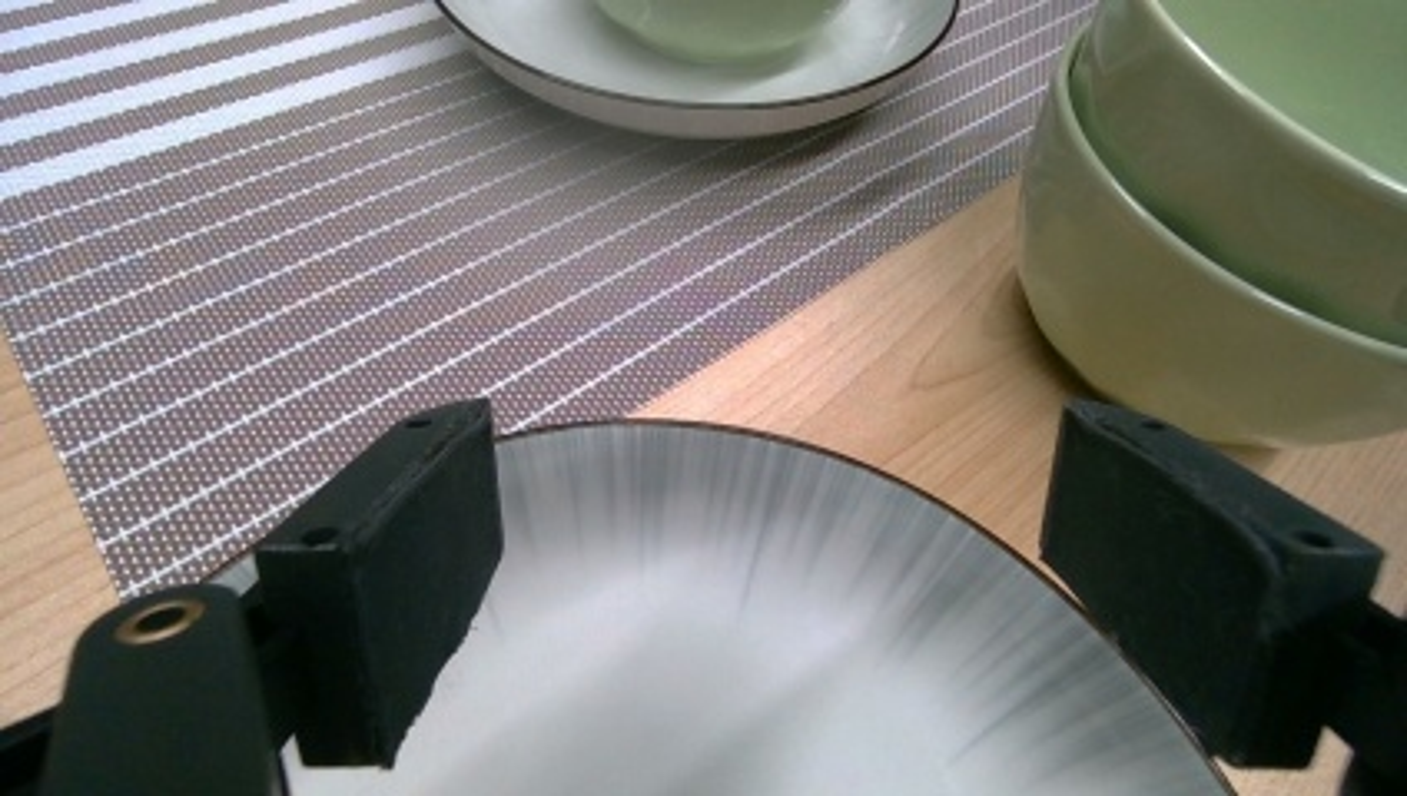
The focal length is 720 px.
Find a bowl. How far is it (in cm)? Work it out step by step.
Pixel: (1176, 336)
Edge pixels: (1026, 156), (1327, 442)
Apparent size = √((1327 - 1026)² + (442 - 156)²) = 415 px
Real size ≈ 8.9 cm
Distance from the camera = focal length · real size / apparent size = 720 · 8.9 / 415 = 15.4 cm
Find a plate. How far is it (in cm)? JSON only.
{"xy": [549, 41], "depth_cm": 24.3}
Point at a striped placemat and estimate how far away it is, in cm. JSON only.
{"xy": [333, 240], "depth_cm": 19.5}
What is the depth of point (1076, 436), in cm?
9.0
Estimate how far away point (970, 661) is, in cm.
12.5
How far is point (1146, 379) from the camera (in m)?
0.161
